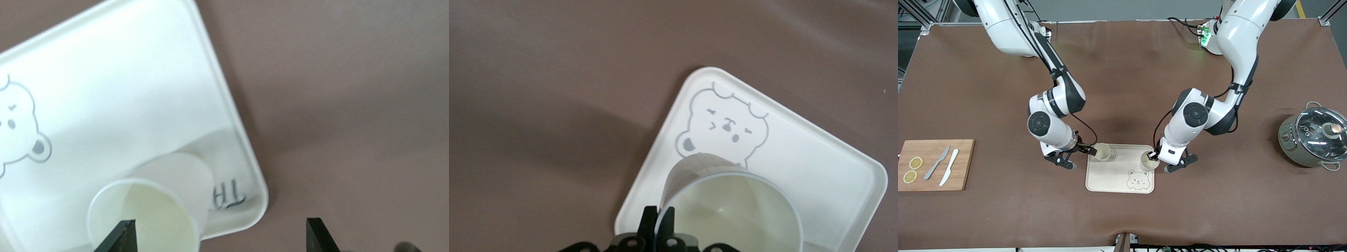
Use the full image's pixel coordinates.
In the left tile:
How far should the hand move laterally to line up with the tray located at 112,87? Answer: 101 mm left
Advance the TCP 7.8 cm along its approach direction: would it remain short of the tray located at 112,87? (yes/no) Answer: Yes
